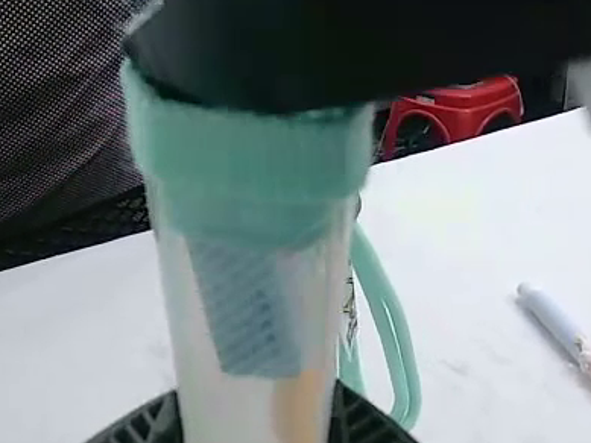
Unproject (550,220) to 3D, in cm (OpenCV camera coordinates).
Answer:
(18.9, 0.0, 53.4)

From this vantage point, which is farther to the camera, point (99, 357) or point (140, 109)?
point (99, 357)

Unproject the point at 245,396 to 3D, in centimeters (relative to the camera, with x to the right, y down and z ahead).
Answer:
(-0.8, 2.8, 10.8)

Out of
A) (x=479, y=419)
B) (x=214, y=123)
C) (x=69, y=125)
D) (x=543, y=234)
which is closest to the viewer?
(x=214, y=123)

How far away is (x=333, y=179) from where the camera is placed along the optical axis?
8.7cm

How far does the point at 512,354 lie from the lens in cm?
39.0

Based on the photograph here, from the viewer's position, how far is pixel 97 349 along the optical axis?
1.353 feet

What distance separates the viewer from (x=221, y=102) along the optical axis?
0.087 metres

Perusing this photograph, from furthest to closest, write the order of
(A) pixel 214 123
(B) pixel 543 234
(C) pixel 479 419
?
(B) pixel 543 234 > (C) pixel 479 419 > (A) pixel 214 123

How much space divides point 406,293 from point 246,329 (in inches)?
14.32

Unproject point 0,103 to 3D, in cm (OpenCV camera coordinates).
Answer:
(-29.9, -12.0, 68.5)

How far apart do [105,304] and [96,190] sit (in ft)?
1.182

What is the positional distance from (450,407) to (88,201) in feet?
1.824

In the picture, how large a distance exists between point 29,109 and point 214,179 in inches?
26.86

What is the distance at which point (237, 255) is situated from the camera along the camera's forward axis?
9.4 cm

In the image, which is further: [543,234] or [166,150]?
[543,234]

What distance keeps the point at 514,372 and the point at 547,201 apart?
227 mm

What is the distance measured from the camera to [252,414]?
0.110 m

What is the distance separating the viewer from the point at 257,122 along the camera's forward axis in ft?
0.274

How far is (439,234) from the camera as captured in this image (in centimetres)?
52.6

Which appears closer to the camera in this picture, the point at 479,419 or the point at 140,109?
the point at 140,109

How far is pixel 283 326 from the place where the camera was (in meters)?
0.100

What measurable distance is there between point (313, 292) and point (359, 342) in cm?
31.9
